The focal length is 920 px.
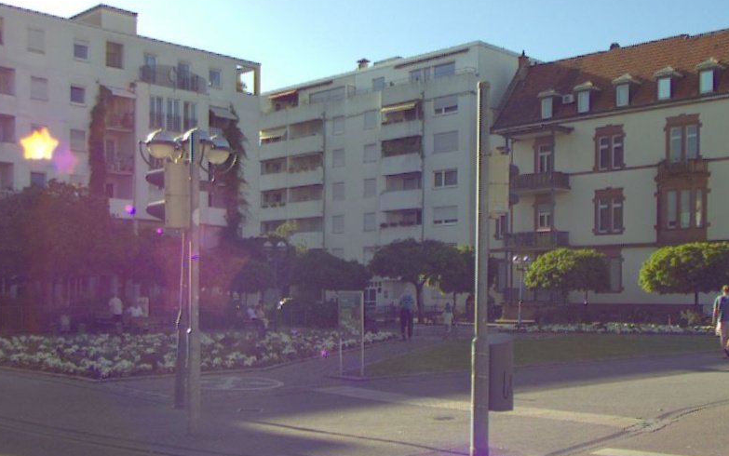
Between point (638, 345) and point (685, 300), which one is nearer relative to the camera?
point (638, 345)

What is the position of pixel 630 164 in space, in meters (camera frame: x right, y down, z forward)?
(17.11, -3.84, 62.95)

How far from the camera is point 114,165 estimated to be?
201ft

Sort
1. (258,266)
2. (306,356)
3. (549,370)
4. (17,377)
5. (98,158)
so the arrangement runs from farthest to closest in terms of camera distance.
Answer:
(98,158)
(258,266)
(306,356)
(549,370)
(17,377)

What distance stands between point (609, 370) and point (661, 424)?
8.13 meters

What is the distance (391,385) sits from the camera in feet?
51.3

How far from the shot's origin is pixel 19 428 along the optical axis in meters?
10.8

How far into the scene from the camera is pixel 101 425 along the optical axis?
1087 cm

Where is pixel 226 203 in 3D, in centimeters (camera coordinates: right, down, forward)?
(-1007, -171, 6691)

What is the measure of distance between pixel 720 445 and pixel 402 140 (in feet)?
217

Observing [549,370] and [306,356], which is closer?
[549,370]

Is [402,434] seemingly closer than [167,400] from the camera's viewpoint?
Yes

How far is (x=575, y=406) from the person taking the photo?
13.2m

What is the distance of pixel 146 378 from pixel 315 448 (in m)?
7.27

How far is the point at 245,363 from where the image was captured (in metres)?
18.5

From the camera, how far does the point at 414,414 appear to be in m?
12.1

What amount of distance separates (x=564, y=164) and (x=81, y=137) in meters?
32.8

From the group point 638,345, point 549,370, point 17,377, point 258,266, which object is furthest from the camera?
point 258,266

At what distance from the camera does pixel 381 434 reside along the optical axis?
10343 mm

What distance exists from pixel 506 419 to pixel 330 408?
245cm

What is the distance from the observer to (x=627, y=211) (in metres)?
62.8

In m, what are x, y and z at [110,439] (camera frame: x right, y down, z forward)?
(-2.80, 2.25, 9.83)

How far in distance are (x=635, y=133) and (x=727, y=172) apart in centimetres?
645
